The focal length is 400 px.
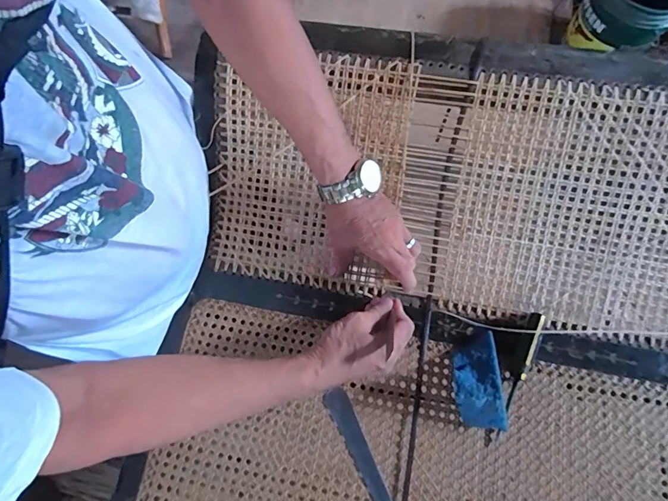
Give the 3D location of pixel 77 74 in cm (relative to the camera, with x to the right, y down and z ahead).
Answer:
(-16.1, -11.1, 25.6)

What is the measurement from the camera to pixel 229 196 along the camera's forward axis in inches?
22.58

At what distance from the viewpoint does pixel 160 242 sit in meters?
0.350

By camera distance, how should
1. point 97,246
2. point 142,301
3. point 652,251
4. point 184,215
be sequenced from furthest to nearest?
point 652,251, point 142,301, point 184,215, point 97,246

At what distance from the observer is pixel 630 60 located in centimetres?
46.6

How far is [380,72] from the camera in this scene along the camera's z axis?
49.3 centimetres

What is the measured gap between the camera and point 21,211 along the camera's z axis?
9.77 inches

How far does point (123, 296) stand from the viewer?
39.3 centimetres

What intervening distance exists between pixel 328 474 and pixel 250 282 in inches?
10.39

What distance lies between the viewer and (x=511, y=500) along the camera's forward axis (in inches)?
18.05

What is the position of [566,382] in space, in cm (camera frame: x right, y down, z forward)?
(29.0, 16.4, 49.2)

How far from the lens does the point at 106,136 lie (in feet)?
0.961

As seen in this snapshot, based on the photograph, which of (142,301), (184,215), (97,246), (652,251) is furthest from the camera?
(652,251)

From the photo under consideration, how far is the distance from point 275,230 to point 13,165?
362 mm

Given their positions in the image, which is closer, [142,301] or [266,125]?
[142,301]

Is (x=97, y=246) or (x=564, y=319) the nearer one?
(x=97, y=246)

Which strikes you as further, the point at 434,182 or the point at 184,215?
the point at 434,182

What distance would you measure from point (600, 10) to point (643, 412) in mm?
1258

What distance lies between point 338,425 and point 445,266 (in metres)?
0.243

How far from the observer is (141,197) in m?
0.306

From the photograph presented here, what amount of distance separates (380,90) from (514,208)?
22.4cm

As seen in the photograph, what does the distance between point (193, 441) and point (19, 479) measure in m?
0.244

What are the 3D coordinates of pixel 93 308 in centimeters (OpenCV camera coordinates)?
(-21.9, 5.3, 37.1)
